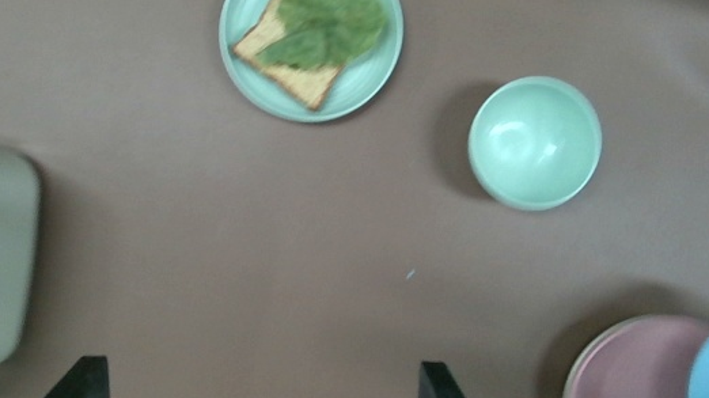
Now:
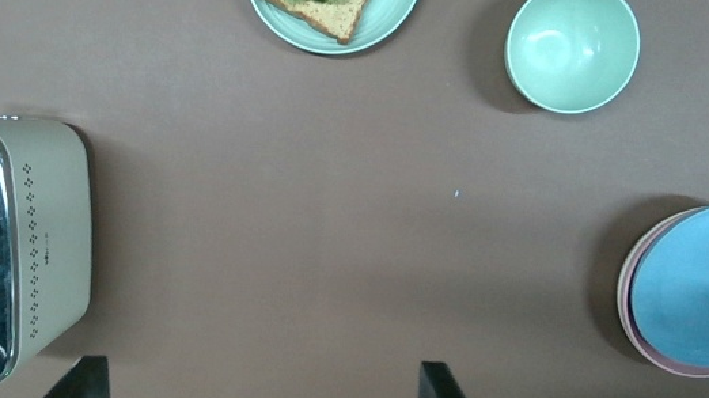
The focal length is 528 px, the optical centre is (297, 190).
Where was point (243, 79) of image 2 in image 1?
[209, 133]
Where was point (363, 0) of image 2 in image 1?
[336, 71]
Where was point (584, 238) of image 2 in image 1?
[535, 334]
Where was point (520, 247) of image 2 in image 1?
[470, 336]
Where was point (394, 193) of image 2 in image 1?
[347, 266]
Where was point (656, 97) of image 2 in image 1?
[614, 200]
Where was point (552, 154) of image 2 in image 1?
[508, 244]
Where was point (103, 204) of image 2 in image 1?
[49, 242]
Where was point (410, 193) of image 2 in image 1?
[364, 268]
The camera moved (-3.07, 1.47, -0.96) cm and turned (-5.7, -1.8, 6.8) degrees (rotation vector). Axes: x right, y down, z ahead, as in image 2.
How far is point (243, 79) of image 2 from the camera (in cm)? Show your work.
In image 1: (209, 133)
Lens distortion: small
With the camera's turn undone = (209, 133) rotated by (5.7, 1.8, -6.8) degrees = (215, 90)
Shift in x = 215 - 243 = -28 px
Pixels from centre = 215 - 297 = -82 px
Depth = (focal length * move right - pixels from centre * move ahead) / shift = (528 * (-3.07) - (-82) * (-0.96)) / (-28) = (-1620.96 - 78.72) / (-28) = -1699.68 / (-28) = 60.7 cm
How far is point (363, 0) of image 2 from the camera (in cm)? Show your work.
In image 1: (336, 71)
Lens distortion: small
With the camera's turn undone = (336, 71) rotated by (5.7, 1.8, -6.8) degrees = (336, 9)
Shift in x = 336 - 363 = -27 px
Pixels from centre = 336 - 297 = 39 px
Depth = (focal length * move right - pixels from centre * move ahead) / shift = (528 * (-3.07) - 39 * (-0.96)) / (-27) = (-1620.96 - (-37.44)) / (-27) = -1583.52 / (-27) = 58.6 cm
